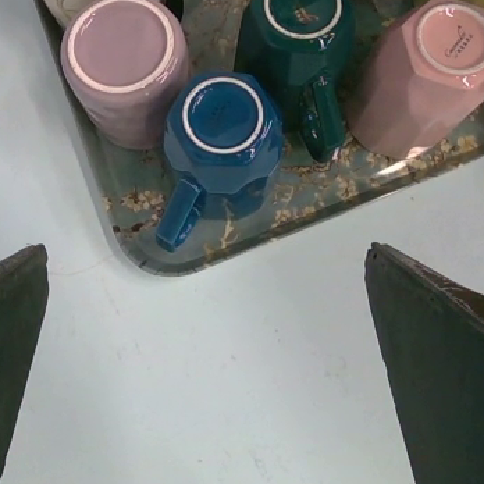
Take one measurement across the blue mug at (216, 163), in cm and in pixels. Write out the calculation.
Physical span ~ 7.0 cm
Opposite edges: (166, 159), (277, 168)
Span in the image = sqrt((277 - 166)**2 + (168 - 159)**2) = 111 px
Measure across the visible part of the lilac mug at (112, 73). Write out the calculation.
Physical span ~ 8.2 cm
Opposite edges: (67, 80), (190, 63)
Span in the image = sqrt((190 - 67)**2 + (80 - 63)**2) = 124 px
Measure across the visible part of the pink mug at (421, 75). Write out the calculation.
Physical span ~ 7.3 cm
Opposite edges: (382, 36), (464, 117)
Span in the image = sqrt((464 - 382)**2 + (117 - 36)**2) = 115 px
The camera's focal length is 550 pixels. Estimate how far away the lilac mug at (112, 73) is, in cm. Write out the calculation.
Depth = focal length * physical span / span in the image = 550 * 8.2 / 124 = 36.4 cm
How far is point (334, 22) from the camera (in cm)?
32.5
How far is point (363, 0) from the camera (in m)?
0.455
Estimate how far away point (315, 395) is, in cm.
38.3
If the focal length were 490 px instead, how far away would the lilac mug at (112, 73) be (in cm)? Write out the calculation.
Depth = focal length * physical span / span in the image = 490 * 8.2 / 124 = 32.4 cm
